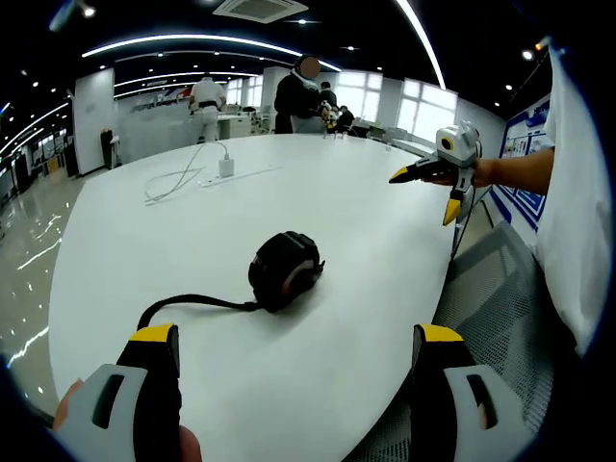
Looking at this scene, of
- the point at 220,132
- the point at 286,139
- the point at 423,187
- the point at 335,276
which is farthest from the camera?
the point at 220,132

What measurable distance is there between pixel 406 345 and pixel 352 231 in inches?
9.72

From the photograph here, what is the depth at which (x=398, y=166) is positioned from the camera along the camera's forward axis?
39.25 inches

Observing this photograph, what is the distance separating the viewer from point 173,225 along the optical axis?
34.5 centimetres

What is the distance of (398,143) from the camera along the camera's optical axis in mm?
2915

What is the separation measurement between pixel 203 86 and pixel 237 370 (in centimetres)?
296.6

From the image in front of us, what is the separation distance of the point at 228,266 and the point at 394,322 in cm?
24.8

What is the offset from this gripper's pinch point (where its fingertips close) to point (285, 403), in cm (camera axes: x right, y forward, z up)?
(-2.1, 2.9, -10.4)

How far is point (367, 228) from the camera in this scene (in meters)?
0.418

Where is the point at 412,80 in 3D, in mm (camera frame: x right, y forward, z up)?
(2860, 3617, 4036)

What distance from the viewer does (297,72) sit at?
128.3 centimetres

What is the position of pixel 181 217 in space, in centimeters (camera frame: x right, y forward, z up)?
(-25.5, 37.1, 3.6)

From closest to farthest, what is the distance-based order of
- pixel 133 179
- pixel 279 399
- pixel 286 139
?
pixel 279 399
pixel 133 179
pixel 286 139

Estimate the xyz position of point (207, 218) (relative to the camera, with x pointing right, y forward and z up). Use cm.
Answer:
(-19.3, 37.8, 3.1)

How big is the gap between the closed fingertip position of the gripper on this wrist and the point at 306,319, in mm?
125

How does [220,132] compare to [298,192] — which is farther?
[220,132]

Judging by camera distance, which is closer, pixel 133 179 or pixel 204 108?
pixel 133 179

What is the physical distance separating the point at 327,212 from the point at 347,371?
338mm

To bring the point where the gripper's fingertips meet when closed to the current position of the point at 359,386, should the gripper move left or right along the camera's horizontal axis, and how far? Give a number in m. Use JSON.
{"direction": "right", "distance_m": 0.056}

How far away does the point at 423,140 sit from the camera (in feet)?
13.568

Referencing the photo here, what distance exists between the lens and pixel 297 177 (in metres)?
0.617

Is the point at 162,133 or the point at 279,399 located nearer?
the point at 279,399

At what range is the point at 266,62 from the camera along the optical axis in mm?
4317

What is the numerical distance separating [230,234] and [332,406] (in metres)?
0.307

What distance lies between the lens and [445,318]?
252 mm

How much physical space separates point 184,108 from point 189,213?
35.61 inches

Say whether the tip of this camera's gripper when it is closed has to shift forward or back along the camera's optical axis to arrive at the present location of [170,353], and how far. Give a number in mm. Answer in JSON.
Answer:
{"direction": "back", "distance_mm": 49}
